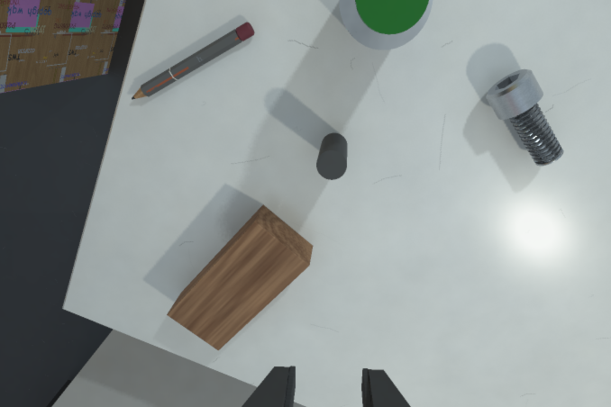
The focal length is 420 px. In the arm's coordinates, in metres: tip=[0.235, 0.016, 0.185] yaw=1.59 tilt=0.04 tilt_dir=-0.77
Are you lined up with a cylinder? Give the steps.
Cylinder: at (332, 157)
Where the gripper would land: (341, 175)
Error right in the picture: about -0.006 m
Error up in the picture: about 0.013 m
Picture right, in the arm's axes = (cos(yaw), sin(yaw)) = (cos(1.59), sin(1.59)) = (-0.019, 1.000)
Picture up, in the arm's axes = (-sin(yaw), cos(yaw)) = (-1.000, -0.019)
Move = error right * picture right + error up * picture up = -0.006 * (-0.019, 1.000) + 0.013 * (-1.000, -0.019) = (-0.013, -0.006) m
Goal = tip + move = (0.235, 0.016) + (-0.013, -0.006) = (0.222, 0.010) m
Length of the move = sqrt((-0.013)^2 + (-0.006)^2) = 0.014 m
Lined up (within 0.02 m)? 0.014 < 0.02, so yes
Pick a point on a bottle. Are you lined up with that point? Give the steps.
Bottle: at (385, 10)
Where the gripper would land: (341, 175)
Error right in the picture: about 0.017 m
Error up in the picture: about 0.095 m
Picture right, in the arm's axes = (cos(yaw), sin(yaw)) = (cos(1.59), sin(1.59)) = (-0.019, 1.000)
Picture up, in the arm's axes = (-sin(yaw), cos(yaw)) = (-1.000, -0.019)
Move = error right * picture right + error up * picture up = 0.017 * (-0.019, 1.000) + 0.095 * (-1.000, -0.019) = (-0.095, 0.015) m
Goal = tip + move = (0.235, 0.016) + (-0.095, 0.015) = (0.140, 0.031) m
Length of the move = sqrt((-0.095)^2 + 0.015^2) = 0.096 m
Lined up (within 0.02 m)? 0.096 >= 0.02, so no
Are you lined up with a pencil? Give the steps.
Pencil: at (196, 60)
Where the gripper would land: (341, 175)
Error right in the picture: about -0.103 m
Error up in the picture: about 0.067 m
Picture right, in the arm's axes = (cos(yaw), sin(yaw)) = (cos(1.59), sin(1.59)) = (-0.019, 1.000)
Picture up, in the arm's axes = (-sin(yaw), cos(yaw)) = (-1.000, -0.019)
Move = error right * picture right + error up * picture up = -0.103 * (-0.019, 1.000) + 0.067 * (-1.000, -0.019) = (-0.065, -0.104) m
Goal = tip + move = (0.235, 0.016) + (-0.065, -0.104) = (0.170, -0.088) m
Length of the move = sqrt((-0.065)^2 + (-0.104)^2) = 0.123 m
Lined up (within 0.02 m)? 0.123 >= 0.02, so no
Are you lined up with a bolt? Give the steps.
Bolt: at (525, 114)
Where the gripper would land: (341, 175)
Error right in the picture: about 0.121 m
Error up in the picture: about 0.038 m
Picture right, in the arm's axes = (cos(yaw), sin(yaw)) = (cos(1.59), sin(1.59)) = (-0.019, 1.000)
Picture up, in the arm's axes = (-sin(yaw), cos(yaw)) = (-1.000, -0.019)
Move = error right * picture right + error up * picture up = 0.121 * (-0.019, 1.000) + 0.038 * (-1.000, -0.019) = (-0.040, 0.120) m
Goal = tip + move = (0.235, 0.016) + (-0.040, 0.120) = (0.195, 0.136) m
Length of the move = sqrt((-0.040)^2 + 0.120^2) = 0.126 m
Lined up (within 0.02 m)? 0.126 >= 0.02, so no
